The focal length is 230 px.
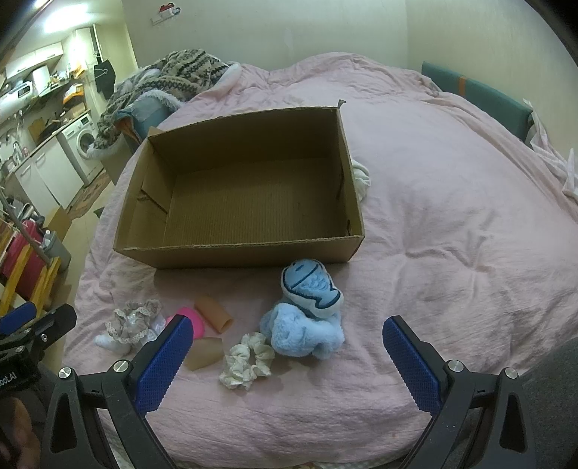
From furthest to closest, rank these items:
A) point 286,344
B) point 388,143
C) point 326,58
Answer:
point 326,58 → point 388,143 → point 286,344

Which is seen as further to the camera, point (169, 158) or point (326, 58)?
point (326, 58)

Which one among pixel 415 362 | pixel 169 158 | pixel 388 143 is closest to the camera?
pixel 415 362

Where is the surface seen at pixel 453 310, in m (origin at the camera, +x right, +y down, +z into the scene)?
(0.179, 0.078, 0.192)

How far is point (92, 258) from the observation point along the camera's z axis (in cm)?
34.4

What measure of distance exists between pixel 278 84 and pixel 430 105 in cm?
88.4

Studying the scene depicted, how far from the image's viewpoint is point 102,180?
192.0 cm

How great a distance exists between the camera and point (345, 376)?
16.7 cm

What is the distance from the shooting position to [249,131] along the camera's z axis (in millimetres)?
301

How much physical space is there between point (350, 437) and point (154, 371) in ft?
0.547

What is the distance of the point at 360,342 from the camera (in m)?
0.193

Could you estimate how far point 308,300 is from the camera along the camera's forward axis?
18.7cm

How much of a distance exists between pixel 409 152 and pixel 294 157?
0.958 feet

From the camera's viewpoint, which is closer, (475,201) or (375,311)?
(375,311)

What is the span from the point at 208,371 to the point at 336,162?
0.989 feet

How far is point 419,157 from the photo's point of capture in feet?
1.429

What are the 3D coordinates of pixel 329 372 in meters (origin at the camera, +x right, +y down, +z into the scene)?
(0.036, 0.120, 0.174)

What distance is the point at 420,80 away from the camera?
0.951 metres

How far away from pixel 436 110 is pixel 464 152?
1.410ft

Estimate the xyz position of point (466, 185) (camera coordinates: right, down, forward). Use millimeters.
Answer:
(350, -105, 350)

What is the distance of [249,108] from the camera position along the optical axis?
2.546 feet

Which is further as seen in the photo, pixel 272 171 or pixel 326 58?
pixel 326 58

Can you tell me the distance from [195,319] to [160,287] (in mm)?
83
